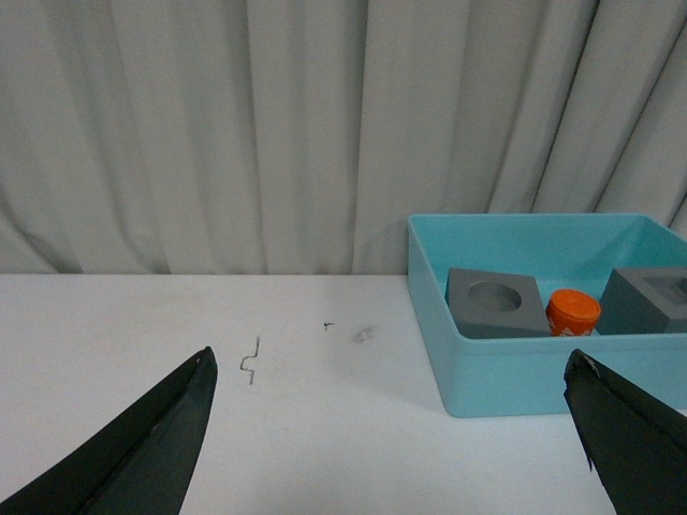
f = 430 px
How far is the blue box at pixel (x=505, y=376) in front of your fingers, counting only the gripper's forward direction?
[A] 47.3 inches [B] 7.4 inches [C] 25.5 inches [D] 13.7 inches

B

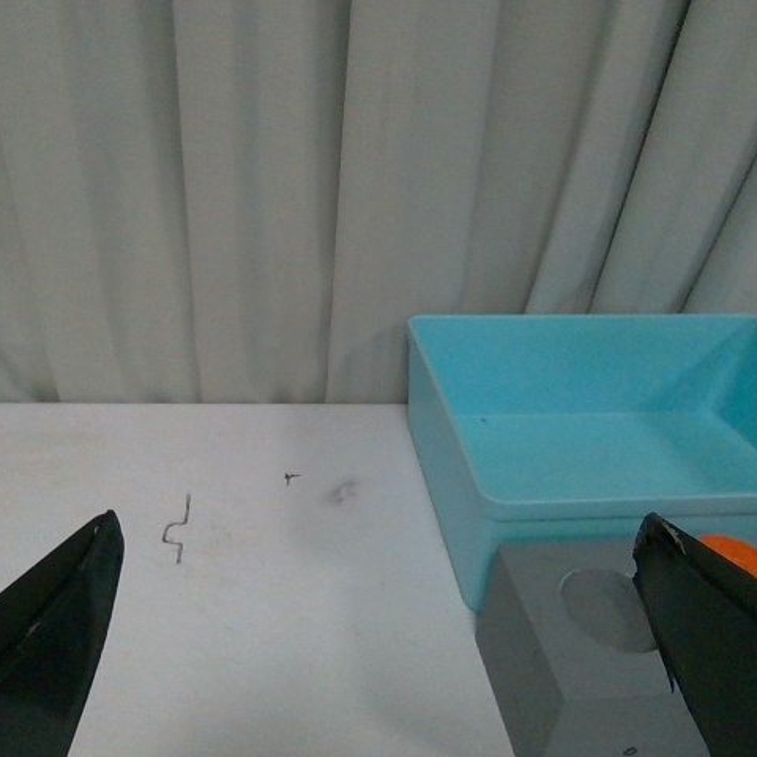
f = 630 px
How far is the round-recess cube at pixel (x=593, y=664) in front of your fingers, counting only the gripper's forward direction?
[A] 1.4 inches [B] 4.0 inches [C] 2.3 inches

B

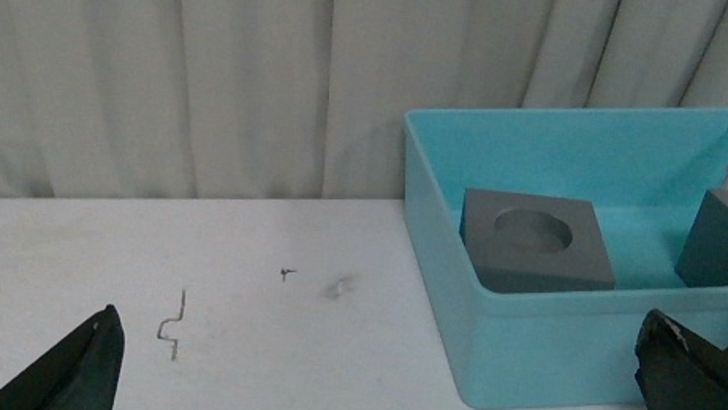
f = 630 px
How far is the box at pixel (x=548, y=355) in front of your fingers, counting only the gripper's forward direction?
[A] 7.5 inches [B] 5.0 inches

A

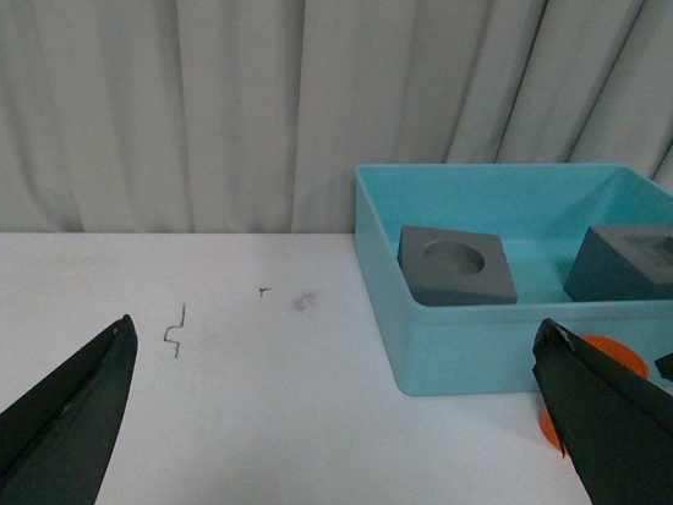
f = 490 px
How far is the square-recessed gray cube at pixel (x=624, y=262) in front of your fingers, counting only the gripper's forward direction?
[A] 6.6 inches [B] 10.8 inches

B

